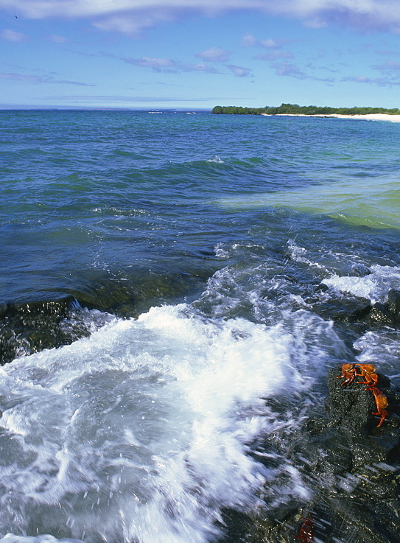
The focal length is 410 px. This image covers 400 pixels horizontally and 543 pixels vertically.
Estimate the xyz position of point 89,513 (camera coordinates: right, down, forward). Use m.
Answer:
(-0.82, 1.79, 3.13)

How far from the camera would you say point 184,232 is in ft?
30.5

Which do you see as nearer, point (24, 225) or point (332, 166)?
point (24, 225)

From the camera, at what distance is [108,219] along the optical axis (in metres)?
10.1

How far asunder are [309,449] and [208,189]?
11.9 meters

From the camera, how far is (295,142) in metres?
34.8

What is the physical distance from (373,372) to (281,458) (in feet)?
3.52

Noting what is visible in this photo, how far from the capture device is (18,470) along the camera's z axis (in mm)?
3442

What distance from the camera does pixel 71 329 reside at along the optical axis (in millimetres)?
5393

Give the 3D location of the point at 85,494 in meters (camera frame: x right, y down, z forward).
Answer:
(-0.89, 1.72, 3.26)

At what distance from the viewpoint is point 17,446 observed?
367 cm

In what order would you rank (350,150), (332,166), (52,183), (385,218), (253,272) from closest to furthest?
1. (253,272)
2. (385,218)
3. (52,183)
4. (332,166)
5. (350,150)

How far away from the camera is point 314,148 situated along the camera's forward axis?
1210 inches

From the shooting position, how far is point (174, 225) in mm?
9801

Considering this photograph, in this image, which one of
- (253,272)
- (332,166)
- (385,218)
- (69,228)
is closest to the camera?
(253,272)

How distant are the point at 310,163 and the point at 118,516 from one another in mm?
21803

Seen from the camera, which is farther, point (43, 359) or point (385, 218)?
point (385, 218)

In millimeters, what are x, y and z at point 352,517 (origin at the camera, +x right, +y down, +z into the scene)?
(1022, 1642, 2885)

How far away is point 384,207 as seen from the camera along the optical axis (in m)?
12.2

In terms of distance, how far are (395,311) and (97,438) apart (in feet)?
14.1

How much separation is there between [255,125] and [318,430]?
210ft

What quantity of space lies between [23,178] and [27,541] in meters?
14.0

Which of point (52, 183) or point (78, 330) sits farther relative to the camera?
point (52, 183)
